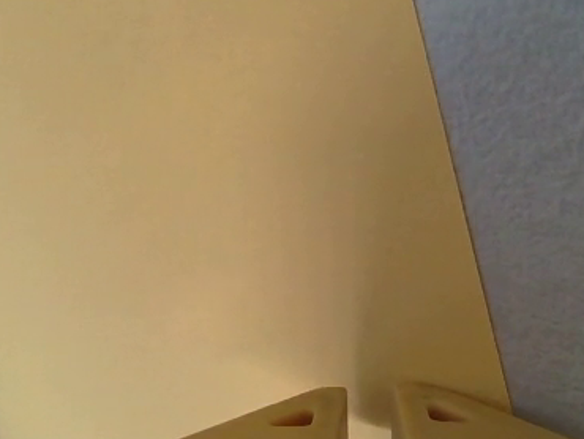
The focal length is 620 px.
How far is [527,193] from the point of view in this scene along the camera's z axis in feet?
0.214

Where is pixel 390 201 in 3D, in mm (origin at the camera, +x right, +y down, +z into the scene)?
(12, -2, 76)

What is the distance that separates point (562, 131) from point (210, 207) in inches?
2.14

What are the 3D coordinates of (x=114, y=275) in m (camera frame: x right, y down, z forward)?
(-0.033, 0.010, 0.121)

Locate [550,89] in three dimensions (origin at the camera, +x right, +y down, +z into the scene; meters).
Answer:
(0.026, -0.013, 0.059)

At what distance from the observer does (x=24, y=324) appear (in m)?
0.154

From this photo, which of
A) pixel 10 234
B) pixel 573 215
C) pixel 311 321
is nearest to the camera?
pixel 573 215

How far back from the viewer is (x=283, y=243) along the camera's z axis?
90mm

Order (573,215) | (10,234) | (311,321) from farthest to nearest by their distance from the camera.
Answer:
1. (10,234)
2. (311,321)
3. (573,215)

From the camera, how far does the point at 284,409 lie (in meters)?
0.084

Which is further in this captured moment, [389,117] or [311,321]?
[311,321]

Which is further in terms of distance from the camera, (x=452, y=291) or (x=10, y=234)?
(x=10, y=234)

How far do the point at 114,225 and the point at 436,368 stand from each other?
0.062 metres

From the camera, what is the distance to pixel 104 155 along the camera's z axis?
10.7 centimetres

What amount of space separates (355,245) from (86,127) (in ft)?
0.172

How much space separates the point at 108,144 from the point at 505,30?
0.227 ft

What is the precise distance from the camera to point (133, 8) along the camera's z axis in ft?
0.288

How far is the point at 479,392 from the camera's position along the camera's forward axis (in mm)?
82

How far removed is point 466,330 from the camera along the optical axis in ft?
0.256

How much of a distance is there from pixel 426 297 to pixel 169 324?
0.180 ft

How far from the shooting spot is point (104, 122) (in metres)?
0.103

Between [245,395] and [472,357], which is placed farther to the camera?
[245,395]

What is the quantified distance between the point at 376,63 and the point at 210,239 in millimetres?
43
